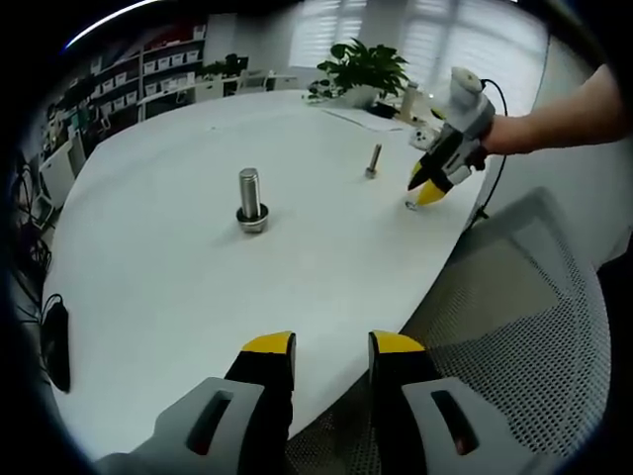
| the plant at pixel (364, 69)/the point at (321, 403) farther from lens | the plant at pixel (364, 69) |
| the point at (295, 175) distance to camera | 31 centimeters |
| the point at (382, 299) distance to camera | 19 centimeters |
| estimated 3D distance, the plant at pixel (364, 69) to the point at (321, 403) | 106 centimeters |
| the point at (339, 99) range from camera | 76 centimeters |
